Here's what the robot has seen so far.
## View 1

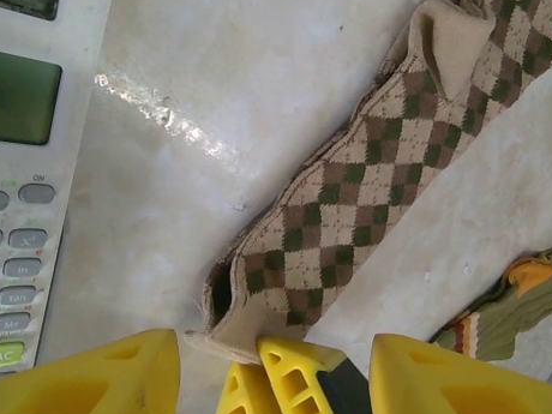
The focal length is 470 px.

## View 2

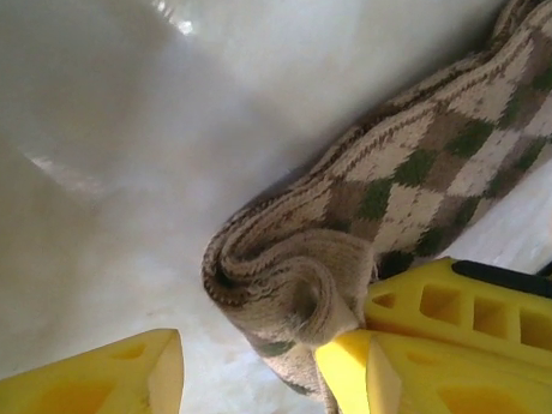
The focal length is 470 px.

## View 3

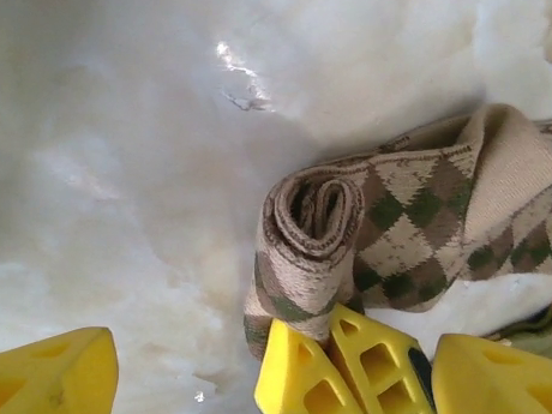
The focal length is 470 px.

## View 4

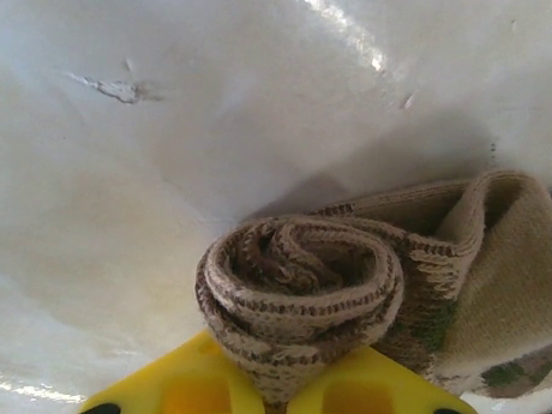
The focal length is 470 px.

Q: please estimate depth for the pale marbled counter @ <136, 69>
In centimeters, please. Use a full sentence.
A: The camera is separated from the pale marbled counter @ <136, 69> by 6.6 centimeters.
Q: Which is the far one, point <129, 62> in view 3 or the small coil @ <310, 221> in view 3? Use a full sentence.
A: From the camera's viewpoint, the farther of point <129, 62> in view 3 and the small coil @ <310, 221> in view 3 is the small coil @ <310, 221> in view 3.
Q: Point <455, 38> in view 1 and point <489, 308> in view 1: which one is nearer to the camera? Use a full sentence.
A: Comparing point <455, 38> in view 1 and point <489, 308> in view 1, the smaller distance from the camera belongs to point <455, 38> in view 1.
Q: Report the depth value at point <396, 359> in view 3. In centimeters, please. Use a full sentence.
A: The distance between the camera and point <396, 359> in view 3 comes out to 15.5 centimeters.
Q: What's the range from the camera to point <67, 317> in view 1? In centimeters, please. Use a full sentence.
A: The estimated depth of point <67, 317> in view 1 from the camera is 17.1 centimeters.
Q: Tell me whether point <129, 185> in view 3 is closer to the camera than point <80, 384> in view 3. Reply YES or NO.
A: NO
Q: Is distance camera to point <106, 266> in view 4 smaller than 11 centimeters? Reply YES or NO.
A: YES
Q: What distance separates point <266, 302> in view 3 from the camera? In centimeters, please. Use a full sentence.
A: From the look of it, point <266, 302> in view 3 is 14.4 centimeters from the camera.
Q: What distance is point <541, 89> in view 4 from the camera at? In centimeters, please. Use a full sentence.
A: Looking through the camera, point <541, 89> in view 4 is about 8.8 centimeters away.
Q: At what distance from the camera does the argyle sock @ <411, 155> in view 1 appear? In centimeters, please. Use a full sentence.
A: The distance from the camera to the argyle sock @ <411, 155> in view 1 is 23.2 centimeters.
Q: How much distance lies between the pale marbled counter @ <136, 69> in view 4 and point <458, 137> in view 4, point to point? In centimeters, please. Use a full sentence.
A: In the real scene, the pale marbled counter @ <136, 69> in view 4 and point <458, 137> in view 4 are separated by 6.1 centimeters, point to point.
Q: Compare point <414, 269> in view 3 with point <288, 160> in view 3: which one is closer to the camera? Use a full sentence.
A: Between point <414, 269> in view 3 and point <288, 160> in view 3, the one closer to the camera is point <288, 160> in view 3.
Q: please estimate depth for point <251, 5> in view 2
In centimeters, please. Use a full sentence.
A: The photo places point <251, 5> in view 2 at a depth of 7.1 centimeters.
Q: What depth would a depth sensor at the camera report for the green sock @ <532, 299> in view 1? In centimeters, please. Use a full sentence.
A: The green sock @ <532, 299> in view 1 is at a depth of 43.7 centimeters.
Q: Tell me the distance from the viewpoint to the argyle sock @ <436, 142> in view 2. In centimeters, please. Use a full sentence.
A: In camera coordinates, the argyle sock @ <436, 142> in view 2 has a depth of 10.9 centimeters.
